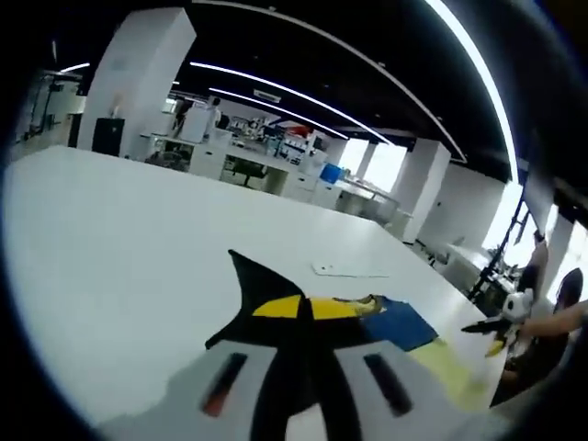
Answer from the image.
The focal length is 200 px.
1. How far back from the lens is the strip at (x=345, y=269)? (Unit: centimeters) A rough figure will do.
54 centimeters
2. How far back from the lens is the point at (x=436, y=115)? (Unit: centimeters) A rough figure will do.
272 centimeters
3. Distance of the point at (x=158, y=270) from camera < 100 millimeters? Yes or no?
no
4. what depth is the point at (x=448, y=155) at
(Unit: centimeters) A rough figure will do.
371 centimeters
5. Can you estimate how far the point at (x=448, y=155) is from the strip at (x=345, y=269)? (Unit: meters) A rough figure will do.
5.09 meters
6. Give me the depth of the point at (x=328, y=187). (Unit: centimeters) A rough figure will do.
259 centimeters
